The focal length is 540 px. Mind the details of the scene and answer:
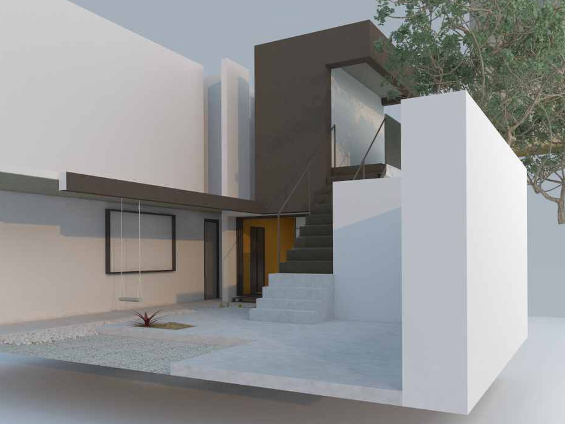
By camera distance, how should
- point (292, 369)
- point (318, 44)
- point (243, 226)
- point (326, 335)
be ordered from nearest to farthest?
point (292, 369), point (326, 335), point (318, 44), point (243, 226)

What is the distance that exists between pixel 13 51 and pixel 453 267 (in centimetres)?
843

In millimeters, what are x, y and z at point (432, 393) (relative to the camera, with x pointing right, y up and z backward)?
(1120, -1352, -3943)

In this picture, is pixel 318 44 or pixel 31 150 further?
pixel 318 44

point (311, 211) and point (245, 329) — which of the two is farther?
point (311, 211)

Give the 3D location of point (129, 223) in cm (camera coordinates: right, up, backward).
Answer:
(-317, -25, -1129)

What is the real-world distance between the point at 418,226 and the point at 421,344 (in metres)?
0.90

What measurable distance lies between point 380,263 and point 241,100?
6.85 meters

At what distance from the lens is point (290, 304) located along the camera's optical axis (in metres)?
8.53

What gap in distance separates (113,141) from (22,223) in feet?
8.67

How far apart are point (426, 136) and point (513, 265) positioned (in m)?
2.85

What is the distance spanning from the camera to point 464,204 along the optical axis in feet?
12.9

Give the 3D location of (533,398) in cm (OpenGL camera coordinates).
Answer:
(313, -232, -655)

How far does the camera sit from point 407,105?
420cm

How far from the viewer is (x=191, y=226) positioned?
42.8ft

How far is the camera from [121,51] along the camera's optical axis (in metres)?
11.4

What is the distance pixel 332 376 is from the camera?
459cm

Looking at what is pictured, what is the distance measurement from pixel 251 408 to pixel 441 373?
2996 millimetres

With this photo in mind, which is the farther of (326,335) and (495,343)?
(326,335)

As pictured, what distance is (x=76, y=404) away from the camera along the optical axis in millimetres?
6490

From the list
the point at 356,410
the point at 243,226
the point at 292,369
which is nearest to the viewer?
the point at 292,369

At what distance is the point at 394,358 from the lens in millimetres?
5357

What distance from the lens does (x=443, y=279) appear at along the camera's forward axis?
3.97m
